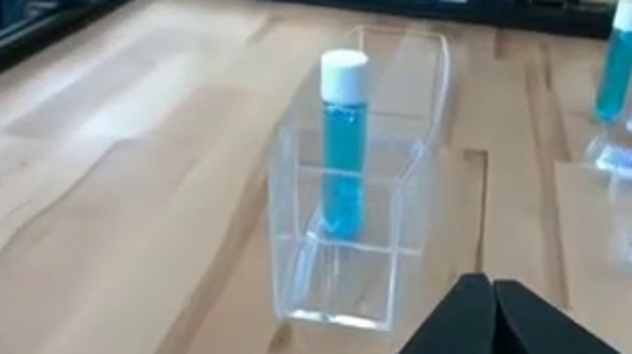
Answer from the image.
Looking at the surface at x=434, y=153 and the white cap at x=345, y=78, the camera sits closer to the white cap at x=345, y=78.
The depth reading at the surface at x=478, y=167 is 0.474 m.
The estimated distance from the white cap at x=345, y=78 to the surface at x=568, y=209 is 0.178 m.
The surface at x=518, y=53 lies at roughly 0.714 m from the camera.
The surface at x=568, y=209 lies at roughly 0.418 m from the camera.
